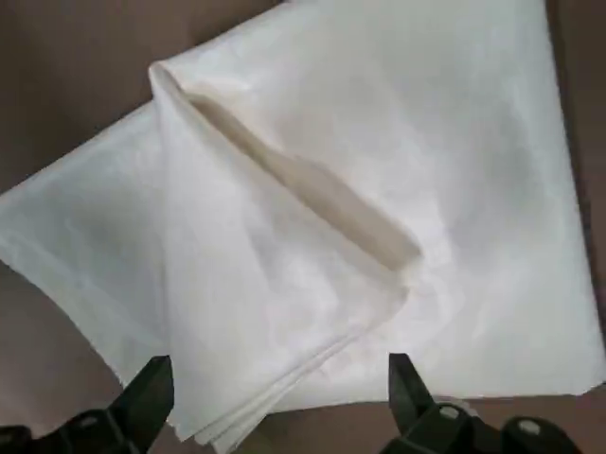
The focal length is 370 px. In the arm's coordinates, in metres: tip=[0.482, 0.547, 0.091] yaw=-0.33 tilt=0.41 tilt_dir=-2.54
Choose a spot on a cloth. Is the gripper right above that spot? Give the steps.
Cloth: pixel (337, 189)
Spot straight below the gripper: (320, 270)
Offset right in the picture: about 0.008 m
Offset up in the picture: about 0.049 m
Picture right, in the arm's axes = (cos(yaw), sin(yaw)) = (cos(-0.33), sin(-0.33)) = (0.946, -0.324)
Picture up, in the arm's axes = (-sin(yaw), cos(yaw)) = (0.324, 0.946)
Move = offset right * picture right + offset up * picture up = 0.008 * (0.946, -0.324) + 0.049 * (0.324, 0.946) = (0.023, 0.044) m
New position = tip + move = (0.482, 0.547) + (0.023, 0.044) = (0.505, 0.591) m
Distance to move = sqrt(0.023^2 + 0.044^2) = 0.050 m
Lined up (within 0.02 m)? 0.050 >= 0.02, so no
